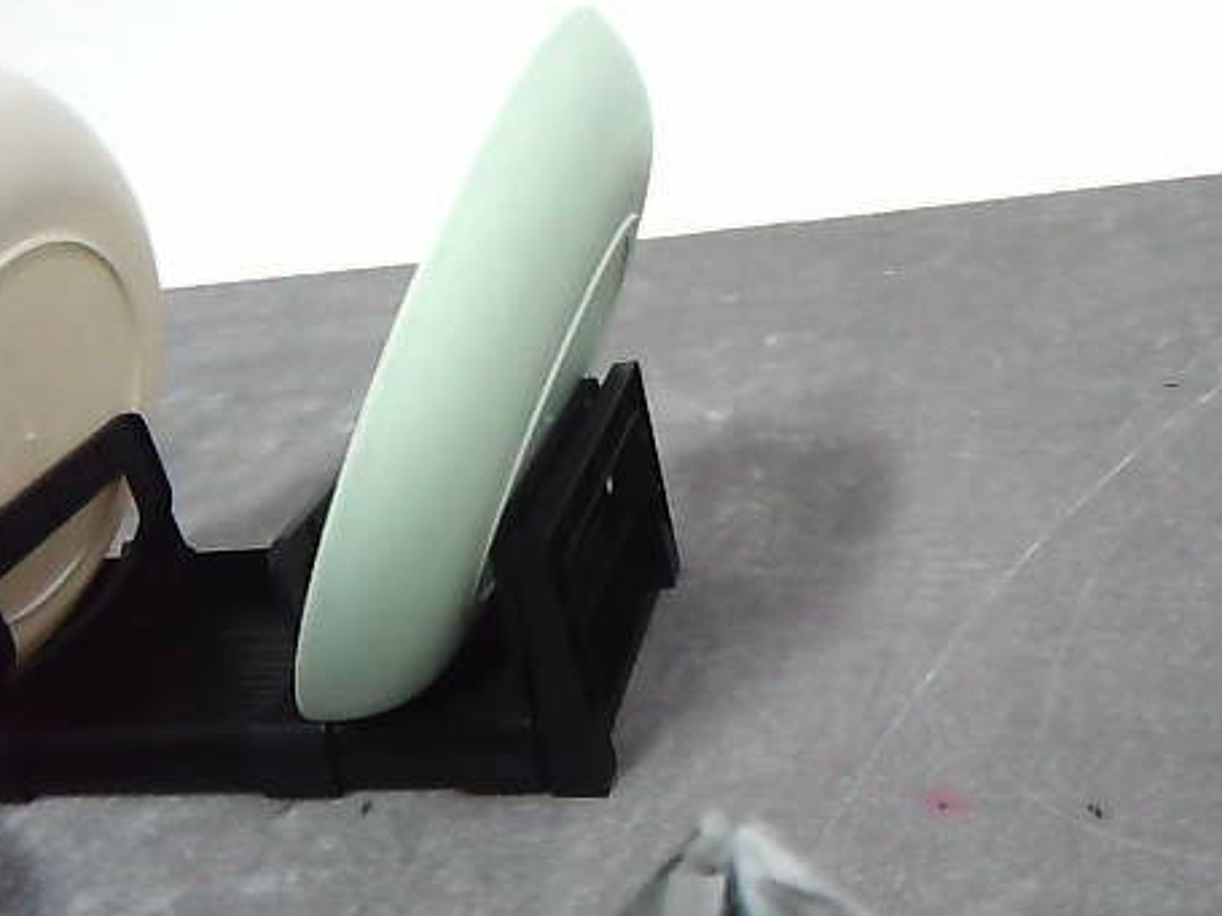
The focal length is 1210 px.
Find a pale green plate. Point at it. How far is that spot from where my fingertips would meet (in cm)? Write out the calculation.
Where the fingertips would meet: at (731, 855), depth ≈ 13.4 cm
Pale green plate: at (506, 310), depth ≈ 24.5 cm
Ahead = object depth - fingertip depth = 24.5 - 13.4 = 11.1 cm
Right of the fingertips ≈ -4.6 cm
Down from the fingertips ≈ -8.9 cm
Total distance = √(ahead² + right² + down²) = √(11.1² + (-4.6)² + (-8.9)²) = 15.0 cm
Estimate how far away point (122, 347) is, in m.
0.394
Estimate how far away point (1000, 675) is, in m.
0.346
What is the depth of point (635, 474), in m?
0.364
